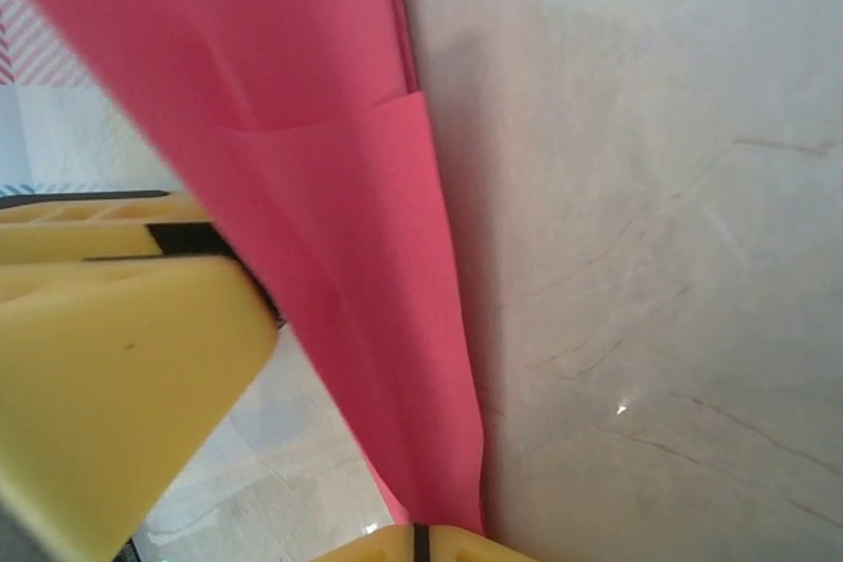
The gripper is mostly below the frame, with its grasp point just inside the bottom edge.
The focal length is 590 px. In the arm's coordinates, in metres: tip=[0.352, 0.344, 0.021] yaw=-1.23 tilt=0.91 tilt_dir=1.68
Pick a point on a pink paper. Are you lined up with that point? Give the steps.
Pink paper: pixel (269, 86)
Where the gripper would land if it went straight down: (463, 538)
Offset right in the picture ≈ -0.022 m
Offset up in the picture ≈ 0.072 m
Picture right, in the arm's axes = (cos(yaw), sin(yaw)) = (cos(-1.23), sin(-1.23)) = (0.334, -0.942)
Picture up, in the arm's axes = (-sin(yaw), cos(yaw)) = (0.942, 0.334)
Move = offset right × picture right + offset up × picture up = -0.022 × (0.334, -0.942) + 0.072 × (0.942, 0.334) = (0.060, 0.045) m
Goal = tip + move = (0.352, 0.344) + (0.060, 0.045) = (0.412, 0.389) m
Length of the move = √(0.060² + 0.045²) = 0.075 m
Lined up (within 0.02 m)? 0.075 ≥ 0.02, so no
